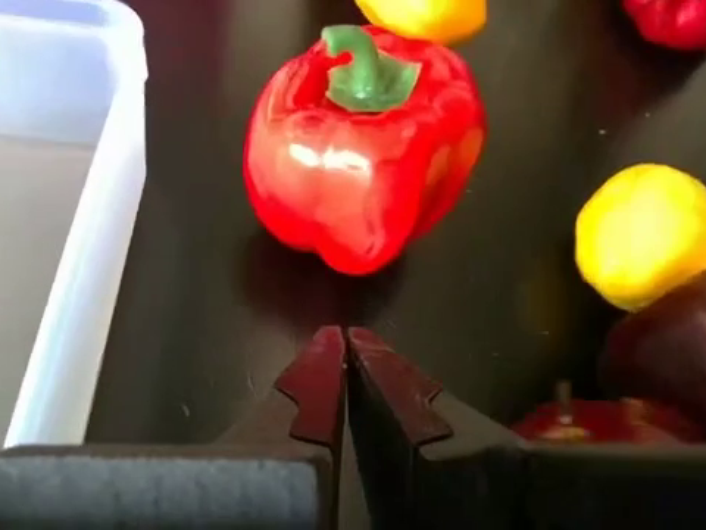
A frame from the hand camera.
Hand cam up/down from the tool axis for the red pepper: Up
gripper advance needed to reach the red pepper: 0.04 metres
